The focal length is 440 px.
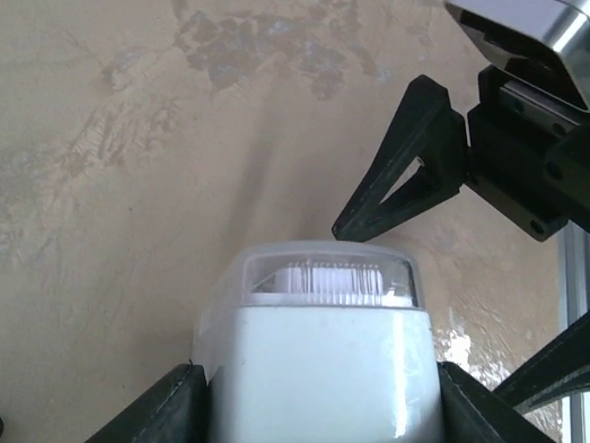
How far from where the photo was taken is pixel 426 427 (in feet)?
0.240

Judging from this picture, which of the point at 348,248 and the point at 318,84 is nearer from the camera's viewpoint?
the point at 348,248

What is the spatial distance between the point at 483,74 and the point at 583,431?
0.770 ft

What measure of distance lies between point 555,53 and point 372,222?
0.110m

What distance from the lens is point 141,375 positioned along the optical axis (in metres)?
0.253

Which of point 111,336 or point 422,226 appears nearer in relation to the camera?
point 111,336

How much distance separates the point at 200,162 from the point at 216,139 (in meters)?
0.023

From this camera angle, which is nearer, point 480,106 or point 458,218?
point 480,106

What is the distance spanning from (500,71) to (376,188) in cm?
6.8

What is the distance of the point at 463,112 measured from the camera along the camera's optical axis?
1.231 ft

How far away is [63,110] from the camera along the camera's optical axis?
1.084 feet

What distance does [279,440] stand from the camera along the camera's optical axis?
2.70 inches

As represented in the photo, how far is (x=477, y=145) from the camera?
0.672ft

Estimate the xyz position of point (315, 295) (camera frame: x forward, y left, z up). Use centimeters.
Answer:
(8.0, -0.4, -1.3)

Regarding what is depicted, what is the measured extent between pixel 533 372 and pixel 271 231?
20.0 centimetres

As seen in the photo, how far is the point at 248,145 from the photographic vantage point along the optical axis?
1.097ft

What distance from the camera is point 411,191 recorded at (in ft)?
0.710

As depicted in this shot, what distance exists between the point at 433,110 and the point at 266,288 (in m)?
0.132

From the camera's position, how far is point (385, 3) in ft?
1.409

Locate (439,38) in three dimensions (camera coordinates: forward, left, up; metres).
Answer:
(0.416, -0.137, 0.173)

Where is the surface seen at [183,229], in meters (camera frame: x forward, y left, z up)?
(0.297, 0.074, -0.006)

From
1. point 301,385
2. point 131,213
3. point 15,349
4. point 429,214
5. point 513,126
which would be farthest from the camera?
point 429,214

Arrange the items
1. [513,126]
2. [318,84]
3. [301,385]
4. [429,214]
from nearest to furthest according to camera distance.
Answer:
1. [301,385]
2. [513,126]
3. [429,214]
4. [318,84]
